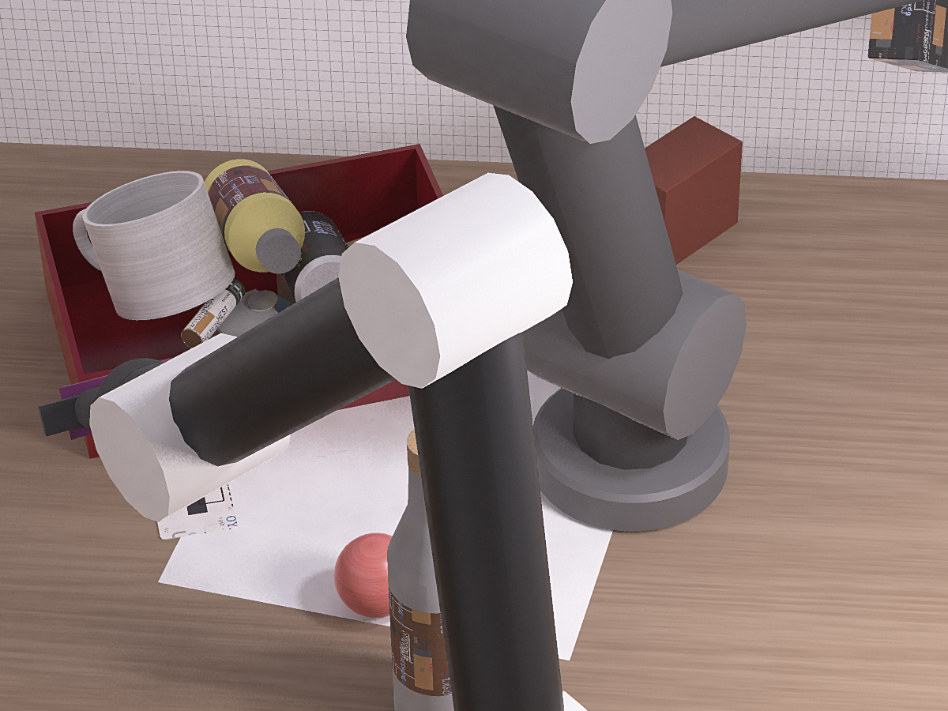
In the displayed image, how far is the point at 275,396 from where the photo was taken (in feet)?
4.672

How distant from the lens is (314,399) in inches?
55.53

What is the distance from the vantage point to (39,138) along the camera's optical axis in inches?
97.78

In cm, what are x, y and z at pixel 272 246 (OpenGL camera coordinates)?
(-14.3, 7.8, -194.6)

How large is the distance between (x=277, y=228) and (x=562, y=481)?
0.279 meters

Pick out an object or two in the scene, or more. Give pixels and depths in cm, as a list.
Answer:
- ball [364, 575]: 179.2 cm
- coin [262, 301]: 200.1 cm

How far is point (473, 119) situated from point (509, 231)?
3.712ft

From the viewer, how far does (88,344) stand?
2.045m

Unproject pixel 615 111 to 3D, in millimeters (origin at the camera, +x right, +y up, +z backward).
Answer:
(82, 141, -1576)

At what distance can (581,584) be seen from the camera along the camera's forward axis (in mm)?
1851

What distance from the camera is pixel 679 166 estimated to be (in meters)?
2.074

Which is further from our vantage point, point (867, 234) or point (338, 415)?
point (867, 234)

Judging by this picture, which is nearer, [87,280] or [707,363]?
[707,363]

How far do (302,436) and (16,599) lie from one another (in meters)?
0.245

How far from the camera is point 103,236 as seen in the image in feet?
6.396

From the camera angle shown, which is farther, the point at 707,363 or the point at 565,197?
the point at 707,363

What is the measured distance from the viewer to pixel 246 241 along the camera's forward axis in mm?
1964

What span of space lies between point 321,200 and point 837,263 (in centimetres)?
40.2
